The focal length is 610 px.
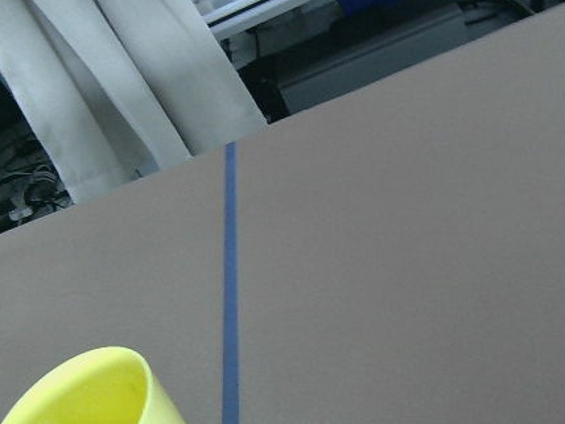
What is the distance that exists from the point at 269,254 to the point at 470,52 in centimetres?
26.2

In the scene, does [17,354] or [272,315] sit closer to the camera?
[272,315]

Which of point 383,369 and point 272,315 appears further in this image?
point 272,315

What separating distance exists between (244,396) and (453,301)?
0.410 ft

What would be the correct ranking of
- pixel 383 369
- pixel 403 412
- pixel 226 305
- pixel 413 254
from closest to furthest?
pixel 403 412 → pixel 383 369 → pixel 413 254 → pixel 226 305

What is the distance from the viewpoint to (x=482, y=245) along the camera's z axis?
13.76 inches

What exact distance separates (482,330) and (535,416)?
0.054 meters

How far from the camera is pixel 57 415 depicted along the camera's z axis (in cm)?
26.9

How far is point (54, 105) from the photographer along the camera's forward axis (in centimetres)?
105.6

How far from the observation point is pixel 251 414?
32.2 centimetres

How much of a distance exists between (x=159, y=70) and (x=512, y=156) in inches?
30.23

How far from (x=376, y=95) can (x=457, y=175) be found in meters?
0.155

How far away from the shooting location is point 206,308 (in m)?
0.406

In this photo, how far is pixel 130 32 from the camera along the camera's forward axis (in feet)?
3.331

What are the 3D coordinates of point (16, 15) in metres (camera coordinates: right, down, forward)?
(-0.411, -0.304, 0.985)

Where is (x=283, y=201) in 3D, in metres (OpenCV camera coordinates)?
(0.001, -0.008, 0.468)

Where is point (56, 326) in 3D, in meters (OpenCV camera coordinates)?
(-0.168, 0.085, 0.460)

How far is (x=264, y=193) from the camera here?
0.487m

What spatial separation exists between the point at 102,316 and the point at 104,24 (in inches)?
26.62

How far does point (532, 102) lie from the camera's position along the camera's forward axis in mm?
437

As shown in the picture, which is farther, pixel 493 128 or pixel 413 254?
pixel 493 128

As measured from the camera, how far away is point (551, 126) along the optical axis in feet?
1.341

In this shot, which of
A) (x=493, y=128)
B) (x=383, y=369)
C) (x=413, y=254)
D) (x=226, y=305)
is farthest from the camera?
(x=493, y=128)
